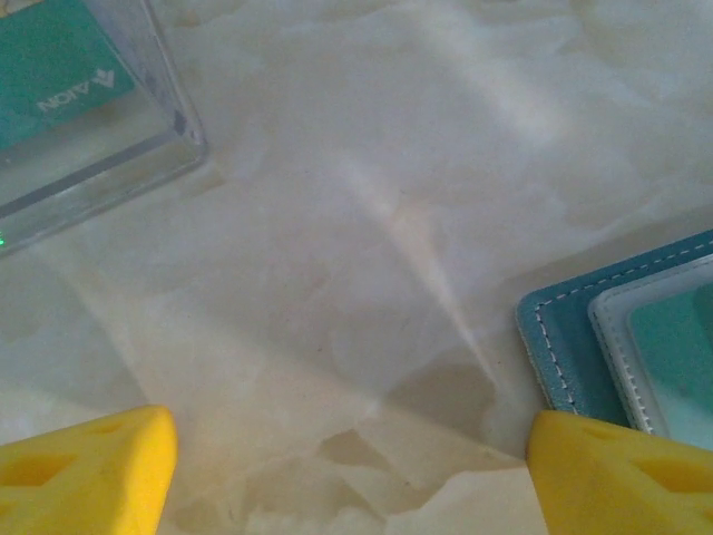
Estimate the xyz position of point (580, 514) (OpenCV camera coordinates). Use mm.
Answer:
(40, 42, 75)

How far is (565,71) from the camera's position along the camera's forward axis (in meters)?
0.105

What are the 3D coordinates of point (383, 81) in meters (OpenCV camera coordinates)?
(0.009, -0.046, 0.107)

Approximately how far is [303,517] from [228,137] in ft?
0.293

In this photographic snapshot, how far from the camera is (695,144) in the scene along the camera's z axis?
101mm

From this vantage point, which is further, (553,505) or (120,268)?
(120,268)

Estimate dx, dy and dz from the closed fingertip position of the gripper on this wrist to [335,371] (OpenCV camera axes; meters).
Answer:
(-0.004, -0.012, 0.005)

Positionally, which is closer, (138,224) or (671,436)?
(671,436)

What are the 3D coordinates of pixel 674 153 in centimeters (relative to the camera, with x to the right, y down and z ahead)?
(7.6, -2.7, 10.1)

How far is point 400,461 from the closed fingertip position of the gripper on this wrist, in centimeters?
1.3

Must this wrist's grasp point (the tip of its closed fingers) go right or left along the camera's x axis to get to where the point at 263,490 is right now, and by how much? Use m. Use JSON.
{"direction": "left", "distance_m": 0.020}

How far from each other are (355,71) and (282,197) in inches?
1.44

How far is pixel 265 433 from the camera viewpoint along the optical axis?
97 mm

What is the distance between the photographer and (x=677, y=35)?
0.105m

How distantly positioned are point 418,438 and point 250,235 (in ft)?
0.196

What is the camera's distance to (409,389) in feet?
0.318

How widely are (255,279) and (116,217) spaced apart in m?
0.038

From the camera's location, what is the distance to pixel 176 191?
0.106m

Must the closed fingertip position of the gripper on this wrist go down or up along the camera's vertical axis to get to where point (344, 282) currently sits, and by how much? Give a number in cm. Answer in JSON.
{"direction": "up", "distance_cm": 3.2}

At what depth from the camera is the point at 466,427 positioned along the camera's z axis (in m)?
0.095

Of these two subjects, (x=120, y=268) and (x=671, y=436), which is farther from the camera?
(x=120, y=268)

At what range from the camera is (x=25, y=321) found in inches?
4.09

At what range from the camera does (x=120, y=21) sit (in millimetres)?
96

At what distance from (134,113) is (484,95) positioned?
8.4 centimetres

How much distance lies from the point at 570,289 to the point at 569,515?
4.4 centimetres
